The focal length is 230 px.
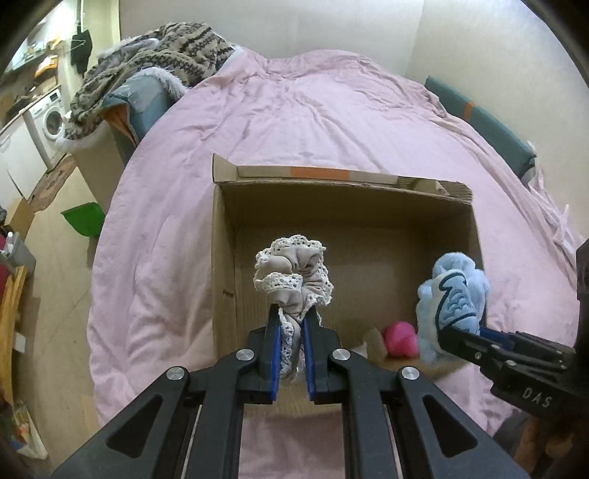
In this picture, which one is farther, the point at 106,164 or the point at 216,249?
the point at 106,164

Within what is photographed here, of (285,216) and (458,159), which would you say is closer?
(285,216)

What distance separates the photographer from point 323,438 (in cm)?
17.9

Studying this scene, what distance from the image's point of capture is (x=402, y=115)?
79.8 cm

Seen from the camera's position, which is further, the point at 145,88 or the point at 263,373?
the point at 145,88

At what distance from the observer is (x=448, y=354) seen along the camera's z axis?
5.13 inches

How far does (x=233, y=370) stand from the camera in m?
0.069

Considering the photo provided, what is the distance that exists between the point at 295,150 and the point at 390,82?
0.982 meters

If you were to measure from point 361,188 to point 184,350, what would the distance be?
0.257 metres

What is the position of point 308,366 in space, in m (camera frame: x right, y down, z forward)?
(0.006, 0.043, 0.076)

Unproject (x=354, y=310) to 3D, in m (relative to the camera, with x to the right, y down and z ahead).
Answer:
(0.075, 0.071, 0.258)

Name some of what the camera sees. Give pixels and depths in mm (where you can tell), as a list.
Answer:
- beige lace-edged scrunchie [295,273]
- pink duvet [313,111]: 679 mm
- open cardboard box [223,258]

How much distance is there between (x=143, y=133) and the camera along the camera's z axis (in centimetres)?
34.6

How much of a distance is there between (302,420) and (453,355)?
0.164 meters

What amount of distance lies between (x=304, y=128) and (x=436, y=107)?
94.3 centimetres

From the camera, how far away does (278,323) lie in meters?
0.099

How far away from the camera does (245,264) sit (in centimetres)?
25.6

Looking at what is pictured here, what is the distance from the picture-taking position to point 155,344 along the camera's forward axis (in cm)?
22.2
